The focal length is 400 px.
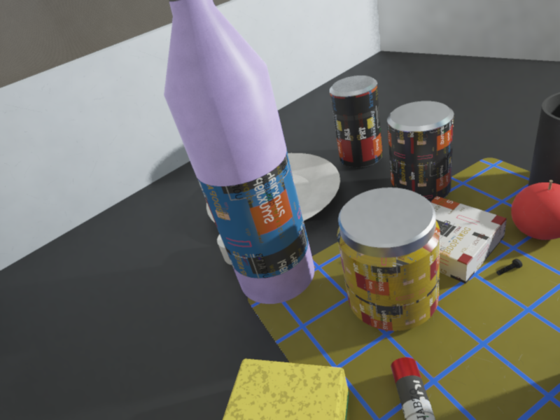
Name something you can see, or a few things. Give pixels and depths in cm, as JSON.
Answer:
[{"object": "bolt", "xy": [510, 267], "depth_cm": 39.4}, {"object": "can", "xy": [357, 121], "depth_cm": 56.0}, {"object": "battery", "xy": [411, 390], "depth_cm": 30.6}]

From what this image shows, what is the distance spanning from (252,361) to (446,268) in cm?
21.4

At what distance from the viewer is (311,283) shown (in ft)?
1.452

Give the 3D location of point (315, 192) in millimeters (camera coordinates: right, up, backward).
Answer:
(51, 26, -573)

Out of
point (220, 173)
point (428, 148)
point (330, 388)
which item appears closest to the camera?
point (330, 388)

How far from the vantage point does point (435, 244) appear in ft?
1.070

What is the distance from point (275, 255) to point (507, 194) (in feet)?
0.998

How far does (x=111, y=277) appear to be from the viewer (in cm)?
53.1

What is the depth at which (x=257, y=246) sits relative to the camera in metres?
0.383

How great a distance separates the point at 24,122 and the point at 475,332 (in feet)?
2.019

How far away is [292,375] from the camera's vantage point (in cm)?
31.9

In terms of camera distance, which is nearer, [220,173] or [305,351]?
[220,173]

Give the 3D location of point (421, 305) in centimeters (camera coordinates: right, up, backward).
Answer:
(12.4, -8.4, -35.1)

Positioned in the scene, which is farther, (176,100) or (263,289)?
(263,289)

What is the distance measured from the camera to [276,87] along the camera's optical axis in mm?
840

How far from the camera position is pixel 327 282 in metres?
0.439

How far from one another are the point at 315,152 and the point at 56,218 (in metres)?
0.430

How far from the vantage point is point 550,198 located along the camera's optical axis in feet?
1.282
